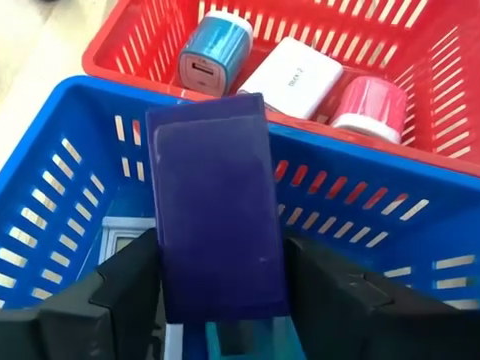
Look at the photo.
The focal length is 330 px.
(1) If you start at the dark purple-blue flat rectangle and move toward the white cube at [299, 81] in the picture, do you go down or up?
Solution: up
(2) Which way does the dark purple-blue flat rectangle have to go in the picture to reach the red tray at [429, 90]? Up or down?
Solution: up
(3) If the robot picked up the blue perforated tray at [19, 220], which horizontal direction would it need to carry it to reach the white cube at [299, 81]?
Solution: right
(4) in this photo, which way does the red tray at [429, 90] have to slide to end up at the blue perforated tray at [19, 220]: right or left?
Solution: left
